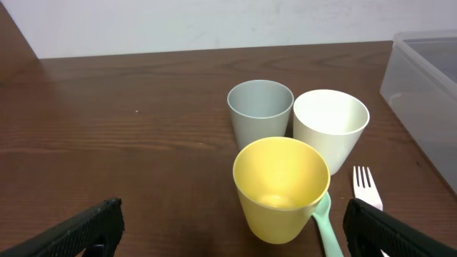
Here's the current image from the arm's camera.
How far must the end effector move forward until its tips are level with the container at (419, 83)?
22.1 cm.
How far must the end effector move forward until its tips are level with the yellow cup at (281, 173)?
12.3 cm.
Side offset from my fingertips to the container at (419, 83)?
Right 24.4 cm.
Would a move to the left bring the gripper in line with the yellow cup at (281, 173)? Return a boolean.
False
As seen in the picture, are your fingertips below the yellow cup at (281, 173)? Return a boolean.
True.
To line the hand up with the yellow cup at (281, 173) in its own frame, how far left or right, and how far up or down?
Right 5.4 cm, then down 7.4 cm.
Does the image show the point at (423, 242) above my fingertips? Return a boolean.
False.
